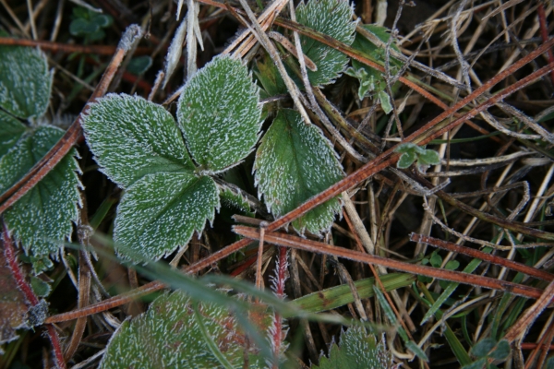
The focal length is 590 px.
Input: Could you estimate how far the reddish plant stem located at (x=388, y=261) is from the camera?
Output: 14.8cm.
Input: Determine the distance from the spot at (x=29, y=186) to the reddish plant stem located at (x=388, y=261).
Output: 9.6cm.
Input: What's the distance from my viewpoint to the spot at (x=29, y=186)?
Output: 15.7cm.
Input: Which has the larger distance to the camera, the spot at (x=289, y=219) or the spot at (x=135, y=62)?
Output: The spot at (x=135, y=62).
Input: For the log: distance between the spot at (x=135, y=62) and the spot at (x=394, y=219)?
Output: 9.1cm.
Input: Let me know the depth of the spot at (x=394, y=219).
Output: 16.7cm.
